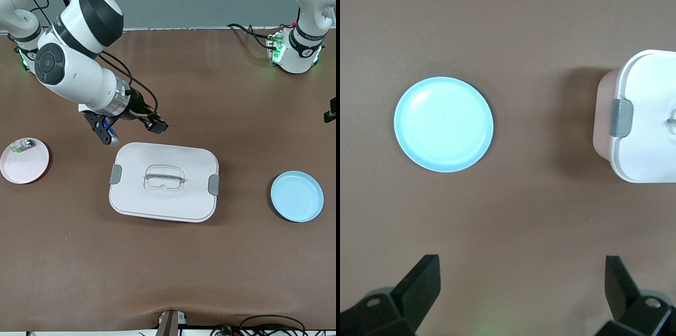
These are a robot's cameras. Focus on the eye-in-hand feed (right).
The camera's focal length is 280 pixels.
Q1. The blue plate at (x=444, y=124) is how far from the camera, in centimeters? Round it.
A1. 56

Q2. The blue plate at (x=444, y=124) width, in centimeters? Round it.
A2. 19

